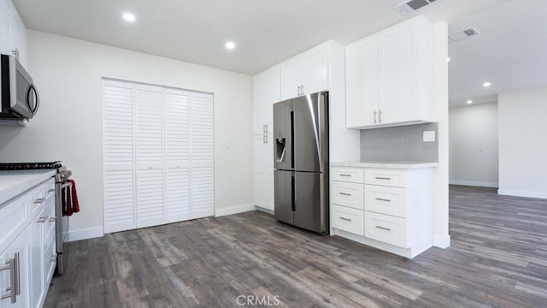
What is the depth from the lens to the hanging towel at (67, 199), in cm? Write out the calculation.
Opposite edges: (66, 186), (67, 216)
Physical span parallel to the image plane: about 27.5 cm
Apparent span = sqrt((67 - 66)^2 + (216 - 186)^2) = 30 px
Focal length: about 250 px
Distance from the camera = focal length * physical span / apparent span = 250 * 27.5 / 30 = 229.2 cm
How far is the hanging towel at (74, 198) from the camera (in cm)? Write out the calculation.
Opposite edges: (72, 179), (76, 213)
Physical span parallel to the image plane: about 33.7 cm
Apparent span = sqrt((76 - 72)^2 + (213 - 179)^2) = 34 px
Distance from the camera = focal length * physical span / apparent span = 250 * 33.7 / 34 = 247.8 cm
